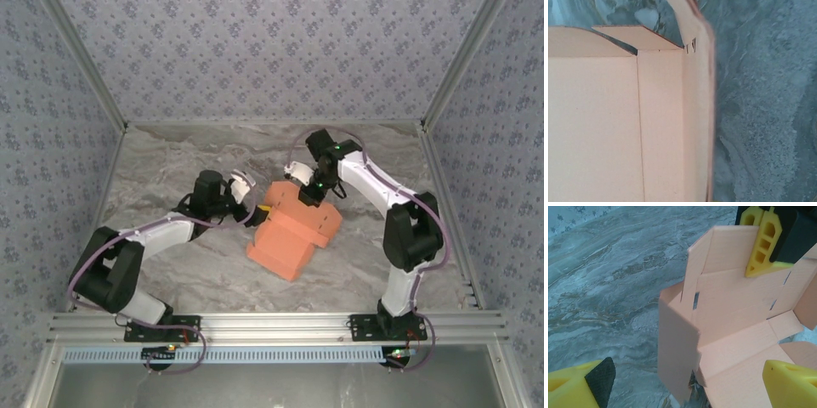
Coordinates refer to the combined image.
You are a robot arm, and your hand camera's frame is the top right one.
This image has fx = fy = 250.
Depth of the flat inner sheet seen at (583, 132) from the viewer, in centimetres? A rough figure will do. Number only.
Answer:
20
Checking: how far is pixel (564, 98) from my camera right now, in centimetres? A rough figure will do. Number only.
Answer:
20
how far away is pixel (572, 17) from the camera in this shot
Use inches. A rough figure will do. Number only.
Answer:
9
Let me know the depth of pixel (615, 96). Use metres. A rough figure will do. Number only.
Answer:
0.20
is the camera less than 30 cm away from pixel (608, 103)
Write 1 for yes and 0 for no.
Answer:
1
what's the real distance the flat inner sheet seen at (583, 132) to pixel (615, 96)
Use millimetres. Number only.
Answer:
41
